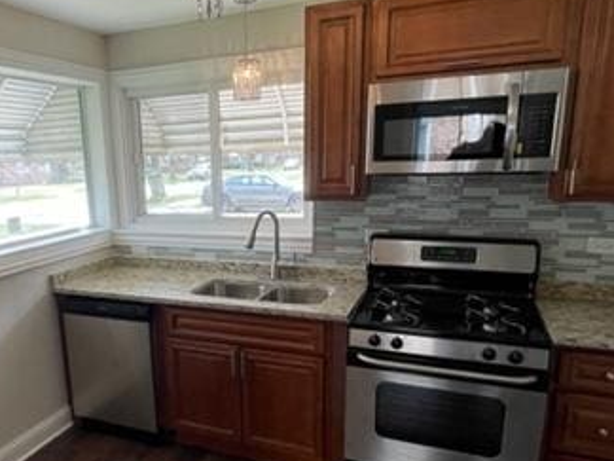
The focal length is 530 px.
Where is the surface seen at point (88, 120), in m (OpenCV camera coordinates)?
(-1.44, -0.72, 3.34)

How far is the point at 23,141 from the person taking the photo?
2858mm

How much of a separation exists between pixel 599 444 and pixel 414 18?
188 centimetres

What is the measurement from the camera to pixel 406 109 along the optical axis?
8.38 ft

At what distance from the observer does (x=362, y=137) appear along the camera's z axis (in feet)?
8.73

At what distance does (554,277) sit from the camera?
2.82 m

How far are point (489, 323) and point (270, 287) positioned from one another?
3.83 feet

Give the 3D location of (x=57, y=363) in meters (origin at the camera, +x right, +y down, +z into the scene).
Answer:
(-1.48, 0.79, 2.89)

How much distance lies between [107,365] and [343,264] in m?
1.45

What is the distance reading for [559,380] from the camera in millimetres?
2281

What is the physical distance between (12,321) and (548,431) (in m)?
2.51

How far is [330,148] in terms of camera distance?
2704 mm

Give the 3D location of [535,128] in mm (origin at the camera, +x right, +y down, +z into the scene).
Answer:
(887, -402, 2460)

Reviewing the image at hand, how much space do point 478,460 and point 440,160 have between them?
1273mm

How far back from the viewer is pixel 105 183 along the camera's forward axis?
337 centimetres

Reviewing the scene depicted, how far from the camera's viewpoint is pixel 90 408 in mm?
2884

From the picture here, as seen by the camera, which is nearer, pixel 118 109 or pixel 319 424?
pixel 319 424

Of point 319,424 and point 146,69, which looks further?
point 146,69

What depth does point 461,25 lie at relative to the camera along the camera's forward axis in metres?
2.49

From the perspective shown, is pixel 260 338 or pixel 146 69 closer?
pixel 260 338

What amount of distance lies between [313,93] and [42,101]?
5.27 feet
